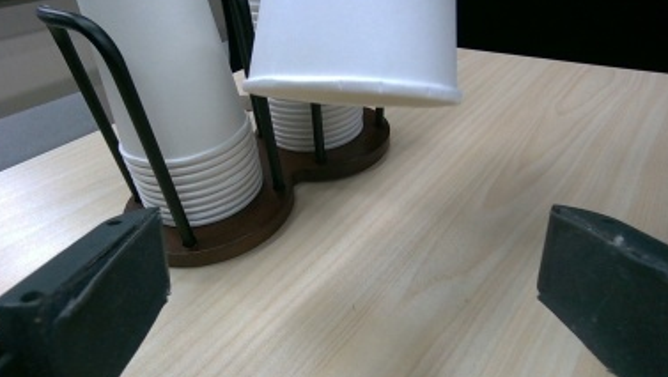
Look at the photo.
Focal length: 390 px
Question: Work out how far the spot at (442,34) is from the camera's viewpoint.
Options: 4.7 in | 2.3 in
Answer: 4.7 in

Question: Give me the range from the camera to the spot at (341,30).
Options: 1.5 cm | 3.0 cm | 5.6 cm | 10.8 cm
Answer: 10.8 cm

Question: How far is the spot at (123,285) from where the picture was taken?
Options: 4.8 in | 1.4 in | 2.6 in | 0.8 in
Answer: 2.6 in

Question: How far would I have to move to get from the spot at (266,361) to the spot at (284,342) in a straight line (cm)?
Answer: 1.1 cm

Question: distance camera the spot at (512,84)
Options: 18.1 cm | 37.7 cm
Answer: 37.7 cm

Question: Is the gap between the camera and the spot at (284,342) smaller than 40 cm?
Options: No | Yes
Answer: Yes

